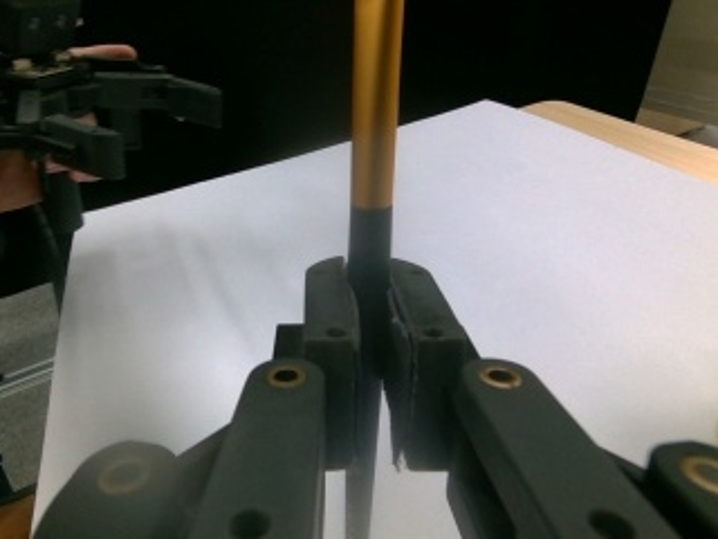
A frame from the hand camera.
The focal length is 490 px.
shallower of point (221,418) and point (687,88): point (221,418)
sensor-to-point (611,174) distance (cm): 42.8
true distance point (611,174) to point (221,418) (cm): 37.0
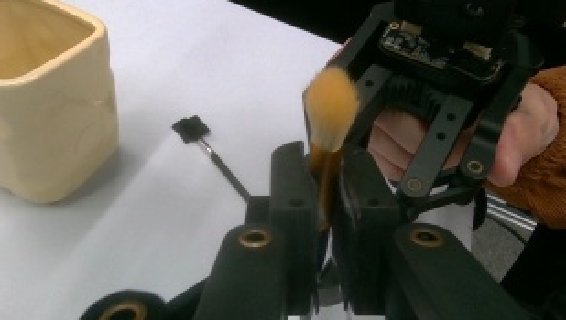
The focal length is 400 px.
shallower of point (506,229) and point (0,205): point (0,205)
sensor-to-point (182,119) distance (cm): 35.1
true distance point (182,119) to point (367,160) (cm): 28.1
